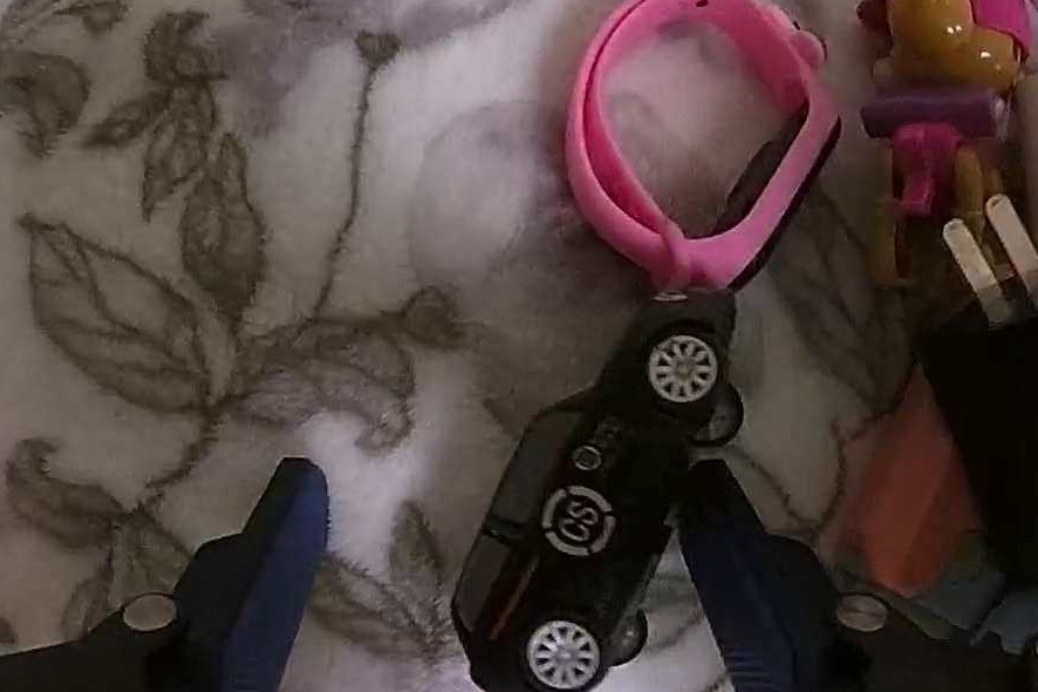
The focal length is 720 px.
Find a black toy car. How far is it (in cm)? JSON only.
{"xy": [574, 534], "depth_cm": 9.7}
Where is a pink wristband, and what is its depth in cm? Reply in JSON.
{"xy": [783, 56], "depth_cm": 13.1}
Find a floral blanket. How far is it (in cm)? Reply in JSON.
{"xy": [67, 77], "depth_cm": 13.3}
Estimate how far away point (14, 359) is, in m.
0.121
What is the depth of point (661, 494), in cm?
9.9
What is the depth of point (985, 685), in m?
0.061
